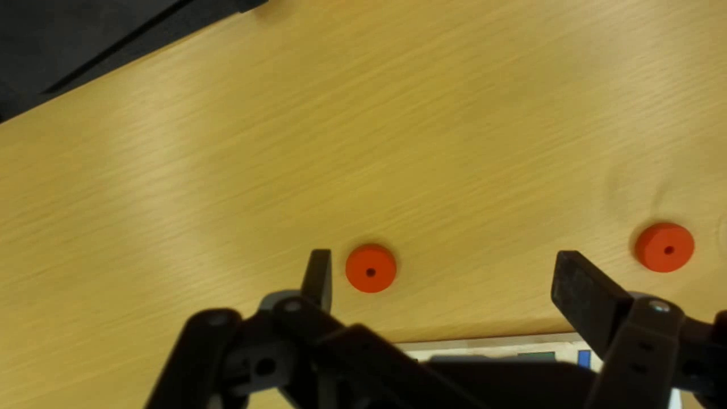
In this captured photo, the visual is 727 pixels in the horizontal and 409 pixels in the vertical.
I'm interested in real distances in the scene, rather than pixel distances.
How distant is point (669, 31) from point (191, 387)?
1.042 feet

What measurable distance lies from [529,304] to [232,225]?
23.2cm

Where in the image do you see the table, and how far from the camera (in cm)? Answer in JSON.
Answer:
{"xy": [227, 198], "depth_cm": 29.4}

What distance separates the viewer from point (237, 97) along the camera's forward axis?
0.272 m

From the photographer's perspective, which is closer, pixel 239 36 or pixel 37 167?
pixel 239 36

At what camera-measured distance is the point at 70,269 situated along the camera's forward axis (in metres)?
0.312

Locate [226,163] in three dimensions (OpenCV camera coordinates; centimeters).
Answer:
(-9.5, -3.0, 28.6)

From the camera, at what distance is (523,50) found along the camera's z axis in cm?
26.2

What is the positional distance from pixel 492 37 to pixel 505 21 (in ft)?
0.038

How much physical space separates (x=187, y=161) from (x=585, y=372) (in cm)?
26.6

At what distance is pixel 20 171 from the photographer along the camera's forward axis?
0.288 m

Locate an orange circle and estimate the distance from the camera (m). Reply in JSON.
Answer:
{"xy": [371, 268], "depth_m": 0.300}

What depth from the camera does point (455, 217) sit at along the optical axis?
29.8cm

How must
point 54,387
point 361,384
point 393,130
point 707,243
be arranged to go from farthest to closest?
point 54,387 > point 707,243 > point 393,130 > point 361,384

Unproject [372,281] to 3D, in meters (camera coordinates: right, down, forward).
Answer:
(0.005, 0.053, 0.301)

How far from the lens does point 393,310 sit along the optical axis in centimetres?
32.3

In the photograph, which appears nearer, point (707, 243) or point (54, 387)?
point (707, 243)

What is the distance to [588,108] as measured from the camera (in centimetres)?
27.3

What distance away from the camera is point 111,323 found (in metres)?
0.328
